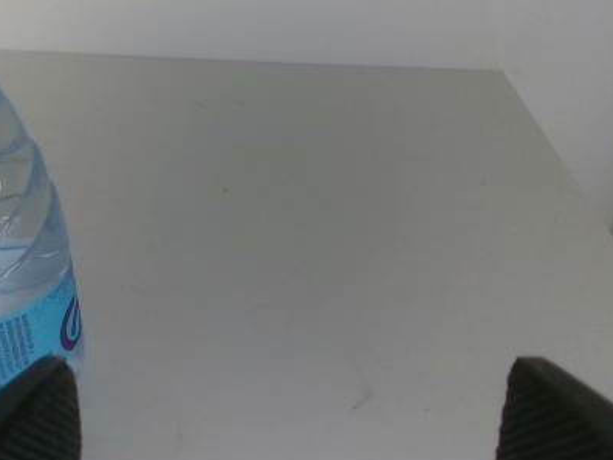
measured depth of the spot at pixel (414, 143) = 49.7cm
measured depth of the spot at pixel (593, 312) = 36.2cm
measured depth of the spot at pixel (113, 44) = 59.4cm
measured depth of the spot at pixel (449, 228) = 41.4cm
measured depth of the spot at pixel (228, 3) = 57.7cm
measured depth of the spot at pixel (84, 191) = 41.7cm
